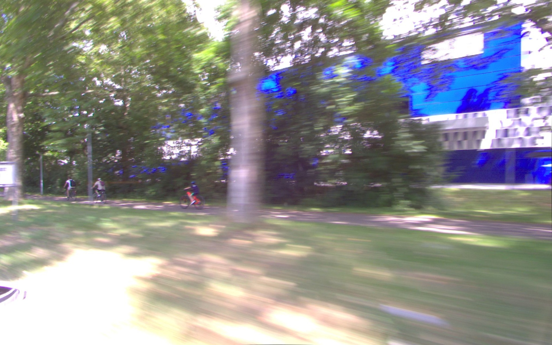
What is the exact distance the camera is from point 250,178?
6.36 m

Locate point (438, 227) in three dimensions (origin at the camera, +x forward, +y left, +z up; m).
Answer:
(9.04, -5.20, -1.54)

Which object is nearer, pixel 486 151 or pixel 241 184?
pixel 241 184

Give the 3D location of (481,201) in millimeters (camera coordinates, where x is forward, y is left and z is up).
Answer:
(17877, -12997, -1468)

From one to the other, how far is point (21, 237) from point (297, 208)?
11.7 meters

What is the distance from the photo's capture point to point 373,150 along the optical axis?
16.2m

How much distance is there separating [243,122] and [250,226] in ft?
7.24

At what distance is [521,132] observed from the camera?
23.4 m

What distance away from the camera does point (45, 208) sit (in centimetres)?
1262

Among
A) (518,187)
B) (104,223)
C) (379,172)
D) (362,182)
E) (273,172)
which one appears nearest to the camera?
(104,223)

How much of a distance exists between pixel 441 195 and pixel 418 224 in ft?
38.8

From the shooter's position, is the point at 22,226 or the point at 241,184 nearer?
the point at 241,184

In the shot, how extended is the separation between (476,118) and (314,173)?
15.9 metres

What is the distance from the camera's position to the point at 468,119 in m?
23.2

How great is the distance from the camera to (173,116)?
2109 centimetres

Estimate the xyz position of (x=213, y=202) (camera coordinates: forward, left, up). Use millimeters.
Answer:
(19936, 4461, -1669)

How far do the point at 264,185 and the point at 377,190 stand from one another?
264 inches

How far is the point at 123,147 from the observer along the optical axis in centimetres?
2505

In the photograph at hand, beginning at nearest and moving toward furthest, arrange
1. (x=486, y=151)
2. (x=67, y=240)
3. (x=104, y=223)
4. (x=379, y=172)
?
1. (x=67, y=240)
2. (x=104, y=223)
3. (x=379, y=172)
4. (x=486, y=151)

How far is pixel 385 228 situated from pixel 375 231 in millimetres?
651

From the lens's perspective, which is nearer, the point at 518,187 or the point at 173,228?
the point at 173,228

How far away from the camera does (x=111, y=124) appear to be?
76.8ft

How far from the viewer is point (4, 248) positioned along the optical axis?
18.0 ft
